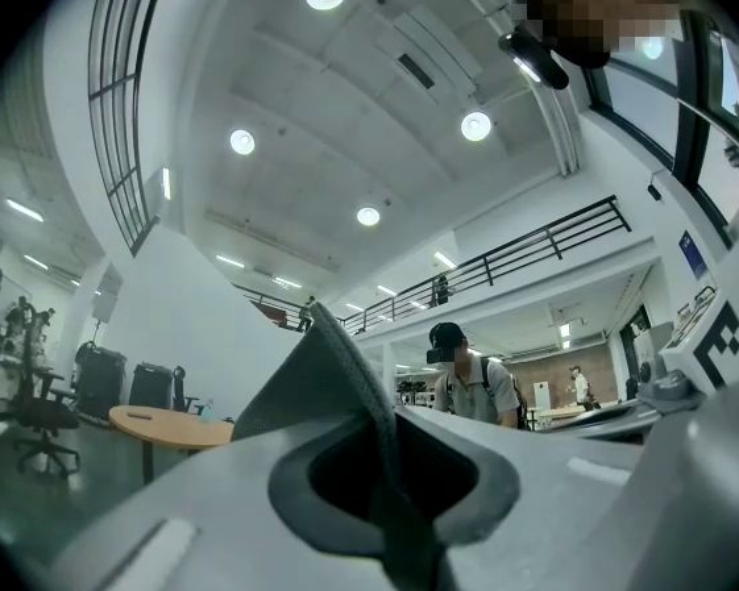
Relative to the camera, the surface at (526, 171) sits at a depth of 2.953 m.
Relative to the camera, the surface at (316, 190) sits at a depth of 4.794 m.
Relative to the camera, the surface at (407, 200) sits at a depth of 4.882 m.
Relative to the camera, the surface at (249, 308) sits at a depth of 3.652 m.
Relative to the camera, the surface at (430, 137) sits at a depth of 3.439 m.
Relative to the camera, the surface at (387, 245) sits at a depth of 5.674 m.
